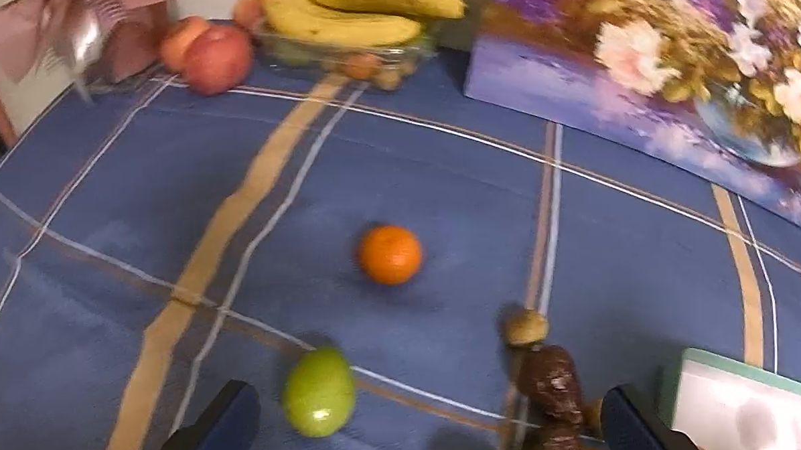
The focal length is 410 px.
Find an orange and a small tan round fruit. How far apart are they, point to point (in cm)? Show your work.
Orange: at (392, 252), depth ≈ 25.1 cm
Small tan round fruit: at (526, 328), depth ≈ 24.4 cm
Gap across the image ≈ 9.4 cm
Depth gap = 25.1 − 24.4 = 0.7 cm
Total distance = √(gap across the image² + depth gap²) = √(9.4² + 0.7²) = 9.4 cm
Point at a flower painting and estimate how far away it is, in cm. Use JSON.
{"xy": [693, 5], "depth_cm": 26.0}
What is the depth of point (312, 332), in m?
0.244
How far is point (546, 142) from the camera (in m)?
0.362
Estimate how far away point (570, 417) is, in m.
0.216
